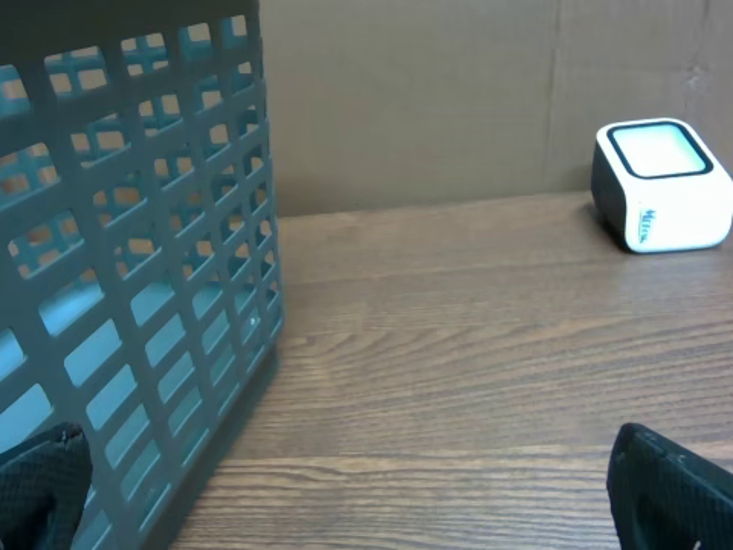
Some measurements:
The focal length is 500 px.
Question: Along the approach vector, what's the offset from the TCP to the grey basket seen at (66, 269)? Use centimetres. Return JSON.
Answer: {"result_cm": 7.8}

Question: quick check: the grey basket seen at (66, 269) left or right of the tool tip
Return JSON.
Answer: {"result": "left"}

